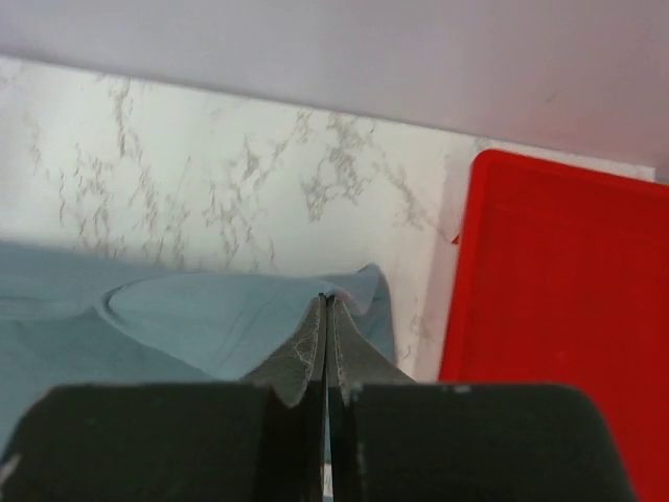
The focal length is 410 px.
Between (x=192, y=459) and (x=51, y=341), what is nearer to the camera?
(x=192, y=459)

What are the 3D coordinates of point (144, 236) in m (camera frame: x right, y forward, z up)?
(-0.198, 0.429, 0.016)

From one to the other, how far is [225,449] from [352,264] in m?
0.394

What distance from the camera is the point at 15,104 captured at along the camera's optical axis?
0.474m

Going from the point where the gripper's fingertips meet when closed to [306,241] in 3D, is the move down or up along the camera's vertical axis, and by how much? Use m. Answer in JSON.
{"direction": "up", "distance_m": 0.032}

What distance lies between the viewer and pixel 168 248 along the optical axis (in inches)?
16.74

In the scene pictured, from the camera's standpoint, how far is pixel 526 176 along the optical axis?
1.252ft

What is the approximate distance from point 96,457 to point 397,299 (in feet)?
1.289

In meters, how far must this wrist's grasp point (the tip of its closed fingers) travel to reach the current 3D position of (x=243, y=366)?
0.247

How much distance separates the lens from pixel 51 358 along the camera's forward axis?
0.384m

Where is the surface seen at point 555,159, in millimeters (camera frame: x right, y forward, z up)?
(254, 462, 105)

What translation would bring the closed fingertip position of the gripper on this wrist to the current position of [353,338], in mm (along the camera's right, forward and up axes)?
(7, -46, -1)

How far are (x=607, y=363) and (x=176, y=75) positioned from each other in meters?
0.553

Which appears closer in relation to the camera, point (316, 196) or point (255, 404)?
point (255, 404)

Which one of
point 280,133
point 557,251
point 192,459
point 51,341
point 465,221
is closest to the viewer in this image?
point 192,459

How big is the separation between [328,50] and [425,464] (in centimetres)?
41.8

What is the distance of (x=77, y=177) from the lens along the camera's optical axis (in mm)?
448

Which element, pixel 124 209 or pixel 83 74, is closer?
pixel 124 209

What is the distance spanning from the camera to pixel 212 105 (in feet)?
1.562

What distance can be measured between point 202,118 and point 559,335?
448 millimetres

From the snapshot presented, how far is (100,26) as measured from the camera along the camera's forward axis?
1.378ft

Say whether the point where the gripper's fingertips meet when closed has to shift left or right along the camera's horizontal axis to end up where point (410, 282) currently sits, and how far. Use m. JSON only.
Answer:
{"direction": "right", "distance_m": 0.081}

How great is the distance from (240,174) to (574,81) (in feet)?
1.111

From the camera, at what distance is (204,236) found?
429 millimetres

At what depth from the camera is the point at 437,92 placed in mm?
415

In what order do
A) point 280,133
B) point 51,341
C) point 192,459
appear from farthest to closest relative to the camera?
point 280,133 → point 51,341 → point 192,459

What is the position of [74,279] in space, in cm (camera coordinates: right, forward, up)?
(-25.5, 40.0, -2.8)
